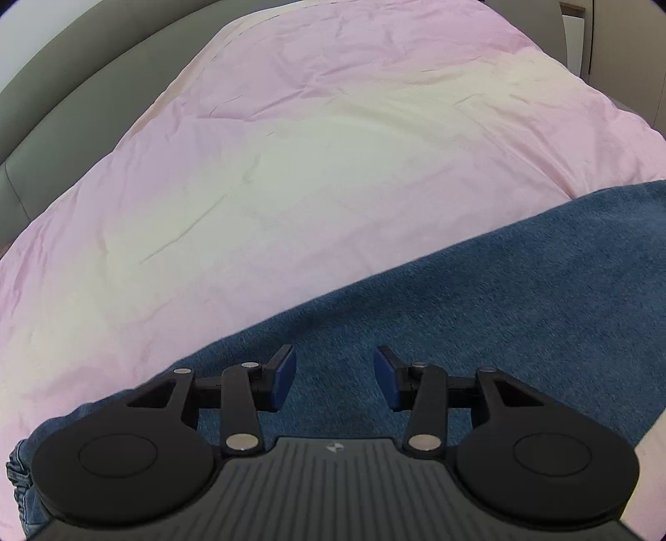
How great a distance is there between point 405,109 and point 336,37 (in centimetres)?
32.0

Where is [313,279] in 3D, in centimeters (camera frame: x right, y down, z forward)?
(-2.2, 0.4, 26.4)

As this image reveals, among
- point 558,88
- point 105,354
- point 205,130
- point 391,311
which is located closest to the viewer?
point 391,311

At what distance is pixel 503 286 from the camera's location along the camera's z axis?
0.219 metres

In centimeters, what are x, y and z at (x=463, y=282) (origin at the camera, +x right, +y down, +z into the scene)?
(9.7, 0.6, 22.4)

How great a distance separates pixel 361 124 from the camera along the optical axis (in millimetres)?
379

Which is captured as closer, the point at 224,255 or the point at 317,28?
the point at 224,255

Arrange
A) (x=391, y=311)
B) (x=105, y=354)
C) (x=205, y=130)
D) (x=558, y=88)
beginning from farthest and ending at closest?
(x=205, y=130) → (x=558, y=88) → (x=105, y=354) → (x=391, y=311)

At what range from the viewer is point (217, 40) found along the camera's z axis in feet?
1.990

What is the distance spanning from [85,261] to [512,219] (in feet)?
1.932

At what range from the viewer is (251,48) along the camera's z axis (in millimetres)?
538

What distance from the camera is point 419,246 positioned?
0.259 m

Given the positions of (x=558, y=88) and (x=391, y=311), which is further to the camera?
(x=558, y=88)

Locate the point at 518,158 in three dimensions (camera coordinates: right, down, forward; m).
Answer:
(0.208, -0.135, 0.292)

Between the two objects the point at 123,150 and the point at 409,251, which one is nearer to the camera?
the point at 409,251

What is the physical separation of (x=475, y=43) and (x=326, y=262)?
0.609 meters

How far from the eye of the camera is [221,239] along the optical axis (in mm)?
317

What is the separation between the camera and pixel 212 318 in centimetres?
26.4

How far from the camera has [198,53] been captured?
0.643 m

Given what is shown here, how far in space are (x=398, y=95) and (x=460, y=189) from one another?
0.728 feet

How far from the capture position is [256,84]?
50.9cm

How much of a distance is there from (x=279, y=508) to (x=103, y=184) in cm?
70.2

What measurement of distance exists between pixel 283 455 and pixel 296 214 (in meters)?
0.276
